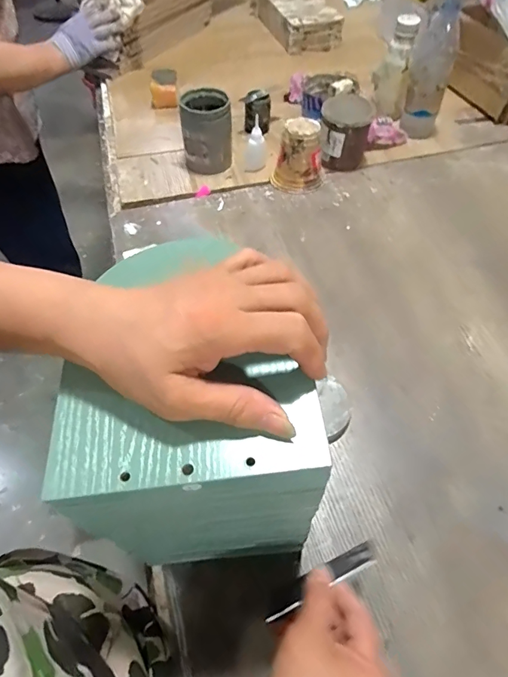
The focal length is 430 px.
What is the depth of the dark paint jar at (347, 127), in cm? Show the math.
Opposite edges: (347, 93), (347, 171)
Actual span ≈ 13.6 cm
Apparent span = 171 - 93 = 78 px
Distance from the camera = focal length · actual span / apparent span = 430 · 13.6 / 78 = 75.0 cm
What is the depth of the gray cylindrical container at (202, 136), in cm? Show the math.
Opposite edges: (202, 88), (212, 175)
Actual span ≈ 15.1 cm
Apparent span = √((212 - 202)² + (175 - 88)²) = 88 px
Distance from the camera = focal length · actual span / apparent span = 430 · 15.1 / 88 = 73.8 cm
